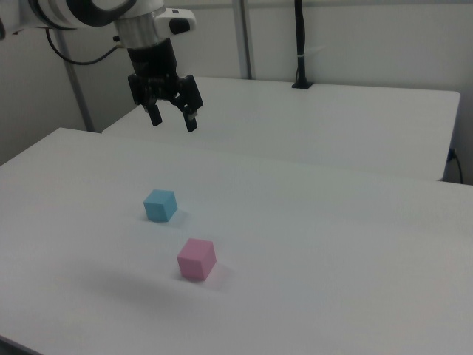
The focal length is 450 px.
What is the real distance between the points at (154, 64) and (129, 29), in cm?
6.9
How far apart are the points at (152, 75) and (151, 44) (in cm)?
5.1
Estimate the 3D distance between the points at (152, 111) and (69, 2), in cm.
28.1
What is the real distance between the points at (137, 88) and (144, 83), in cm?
3.1
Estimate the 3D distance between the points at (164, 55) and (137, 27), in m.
0.066
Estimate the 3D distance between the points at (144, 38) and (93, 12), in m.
0.108
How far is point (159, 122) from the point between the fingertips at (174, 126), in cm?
4.3
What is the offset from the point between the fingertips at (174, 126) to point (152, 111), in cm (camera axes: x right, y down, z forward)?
-4.3, -3.0, 0.5
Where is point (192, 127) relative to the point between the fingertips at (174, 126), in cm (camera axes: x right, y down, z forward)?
3.8, 0.6, -3.8
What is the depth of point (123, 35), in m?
0.726
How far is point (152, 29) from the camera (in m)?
0.718
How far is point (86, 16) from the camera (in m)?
0.627
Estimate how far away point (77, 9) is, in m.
0.617
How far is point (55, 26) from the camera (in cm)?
68.8
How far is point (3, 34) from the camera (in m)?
0.649
